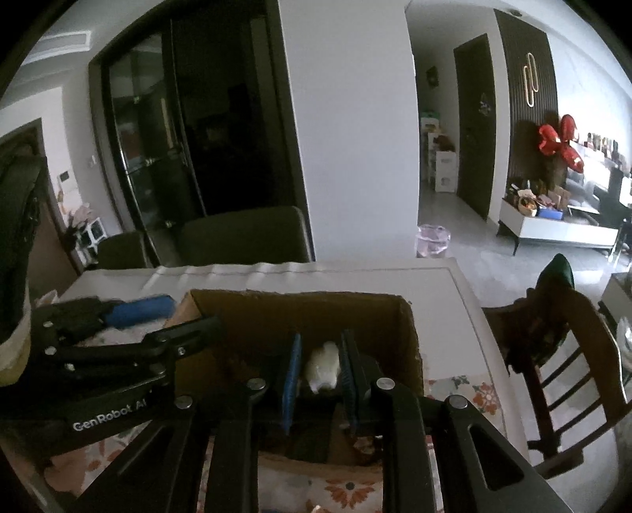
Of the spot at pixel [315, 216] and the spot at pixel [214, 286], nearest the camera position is the spot at pixel [214, 286].
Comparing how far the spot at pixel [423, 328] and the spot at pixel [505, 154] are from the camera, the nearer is the spot at pixel [423, 328].
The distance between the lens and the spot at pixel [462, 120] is 7.5ft.
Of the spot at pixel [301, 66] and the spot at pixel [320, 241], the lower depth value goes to the spot at pixel [301, 66].
